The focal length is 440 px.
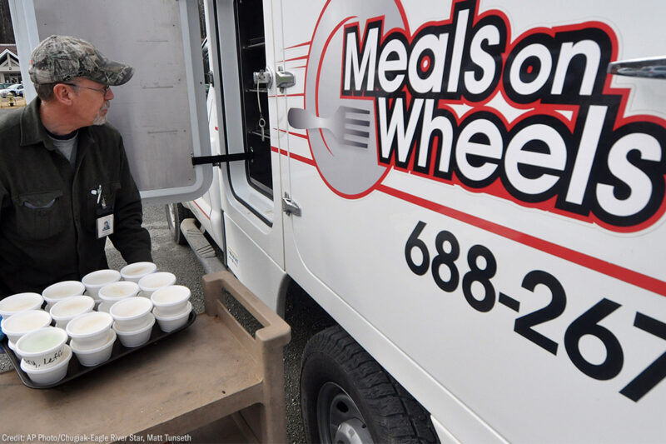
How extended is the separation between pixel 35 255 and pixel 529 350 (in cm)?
182

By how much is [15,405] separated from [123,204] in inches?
44.8

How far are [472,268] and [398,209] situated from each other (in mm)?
280

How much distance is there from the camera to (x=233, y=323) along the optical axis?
1.31 meters

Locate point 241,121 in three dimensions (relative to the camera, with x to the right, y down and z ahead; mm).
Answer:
(-580, -635, 2760)

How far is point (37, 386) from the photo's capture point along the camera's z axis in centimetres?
102

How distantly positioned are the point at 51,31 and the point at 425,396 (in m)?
2.29

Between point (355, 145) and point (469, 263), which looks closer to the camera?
point (469, 263)

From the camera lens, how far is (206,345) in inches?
49.4

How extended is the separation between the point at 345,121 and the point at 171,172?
158 cm

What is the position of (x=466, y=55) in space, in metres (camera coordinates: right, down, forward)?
(0.27, -0.33, 0.88)

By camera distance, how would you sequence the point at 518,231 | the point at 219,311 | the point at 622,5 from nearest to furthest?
the point at 622,5
the point at 518,231
the point at 219,311

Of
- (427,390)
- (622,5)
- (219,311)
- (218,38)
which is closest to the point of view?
(622,5)

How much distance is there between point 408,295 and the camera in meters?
1.14

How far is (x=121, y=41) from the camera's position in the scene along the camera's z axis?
7.38ft

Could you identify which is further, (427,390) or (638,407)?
(427,390)

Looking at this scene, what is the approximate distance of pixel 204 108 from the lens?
102 inches

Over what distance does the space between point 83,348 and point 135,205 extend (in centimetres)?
108

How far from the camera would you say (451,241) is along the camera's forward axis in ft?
3.22

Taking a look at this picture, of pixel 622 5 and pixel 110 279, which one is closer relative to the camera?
pixel 622 5

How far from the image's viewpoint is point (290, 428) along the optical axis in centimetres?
220

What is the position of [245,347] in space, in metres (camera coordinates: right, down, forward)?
(-0.25, 0.36, 1.24)

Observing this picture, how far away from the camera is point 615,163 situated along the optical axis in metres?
0.66
